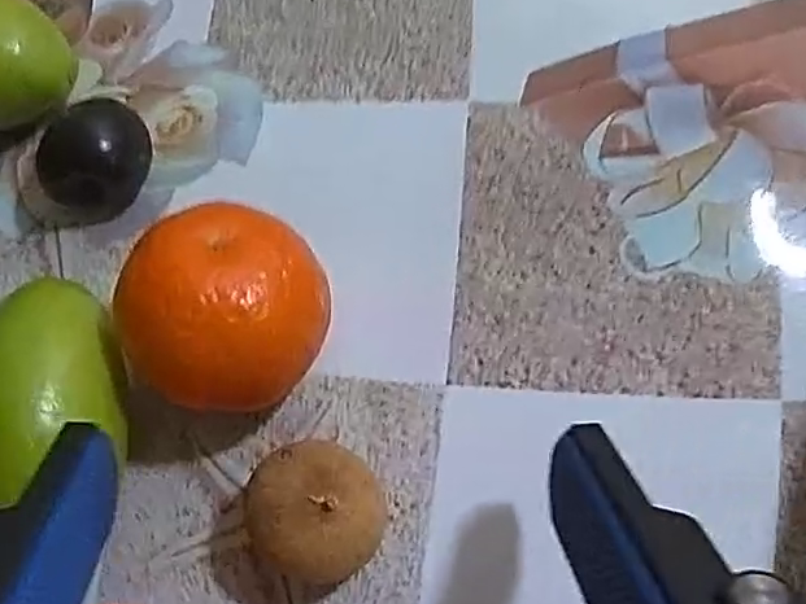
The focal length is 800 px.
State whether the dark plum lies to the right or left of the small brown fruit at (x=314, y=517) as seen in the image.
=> left
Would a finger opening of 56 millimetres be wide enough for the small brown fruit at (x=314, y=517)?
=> Yes.
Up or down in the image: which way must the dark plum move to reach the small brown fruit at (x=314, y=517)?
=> down
